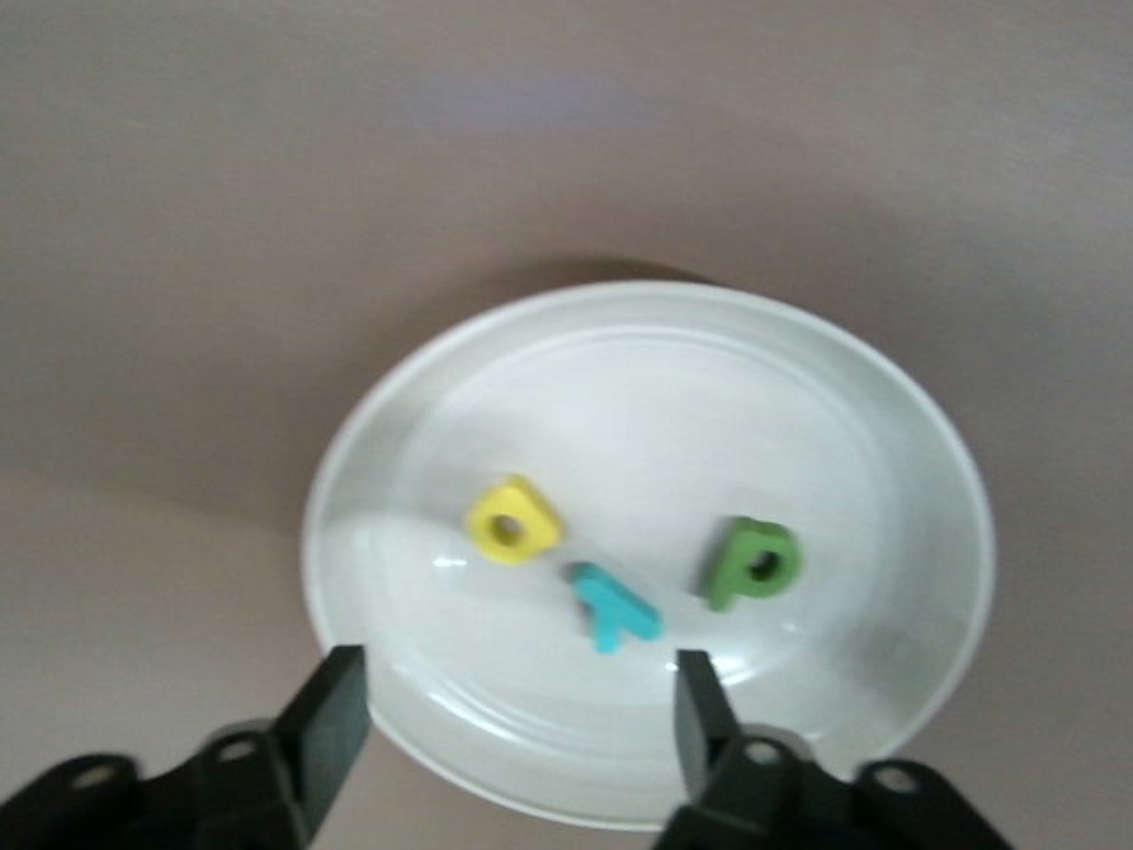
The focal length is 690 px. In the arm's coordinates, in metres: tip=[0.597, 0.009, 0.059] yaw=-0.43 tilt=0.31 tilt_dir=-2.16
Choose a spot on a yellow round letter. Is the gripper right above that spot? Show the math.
Yellow round letter: at (512, 525)
Going straight down, the gripper lands at: (542, 551)
Error right in the image ~ -0.010 m
Error up in the image ~ 0.004 m
Image right, in the arm's axes = (cos(yaw), sin(yaw)) = (cos(-0.43), sin(-0.43)) = (0.909, -0.417)
Image up, in the arm's axes = (-sin(yaw), cos(yaw)) = (0.417, 0.909)
Move = error right * image right + error up * image up = -0.010 * (0.909, -0.417) + 0.004 * (0.417, 0.909) = (-0.007, 0.008) m
New position = tip + move = (0.597, 0.009) + (-0.007, 0.008) = (0.590, 0.017) m
Length of the move = sqrt((-0.007)**2 + 0.008**2) = 0.011 m
Lined up (within 0.02 m)? 0.011 < 0.02, so yes
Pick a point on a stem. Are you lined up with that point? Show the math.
Stem: at (753, 564)
Going straight down, the gripper lands at: (542, 551)
Error right in the image ~ 0.066 m
Error up in the image ~ -0.008 m
Image right, in the arm's axes = (cos(yaw), sin(yaw)) = (cos(-0.43), sin(-0.43)) = (0.909, -0.417)
Image up, in the arm's axes = (-sin(yaw), cos(yaw)) = (0.417, 0.909)
Move = error right * image right + error up * image up = 0.066 * (0.909, -0.417) + (-0.008) * (0.417, 0.909) = (0.057, -0.035) m
New position = tip + move = (0.597, 0.009) + (0.057, -0.035) = (0.654, -0.026) m
Length of the move = sqrt(0.057**2 + (-0.035)**2) = 0.067 m
Lined up (within 0.02 m)? 0.067 >= 0.02, so no
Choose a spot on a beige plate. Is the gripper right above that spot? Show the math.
Beige plate: at (886, 445)
Going straight down, the gripper lands at: (542, 551)
Error right in the image ~ 0.096 m
Error up in the image ~ 0.040 m
Image right, in the arm's axes = (cos(yaw), sin(yaw)) = (cos(-0.43), sin(-0.43)) = (0.909, -0.417)
Image up, in the arm's axes = (-sin(yaw), cos(yaw)) = (0.417, 0.909)
Move = error right * image right + error up * image up = 0.096 * (0.909, -0.417) + 0.040 * (0.417, 0.909) = (0.104, -0.004) m
New position = tip + move = (0.597, 0.009) + (0.104, -0.004) = (0.701, 0.005) m
Length of the move = sqrt(0.104**2 + (-0.004)**2) = 0.104 m
Lined up (within 0.02 m)? 0.104 >= 0.02, so no
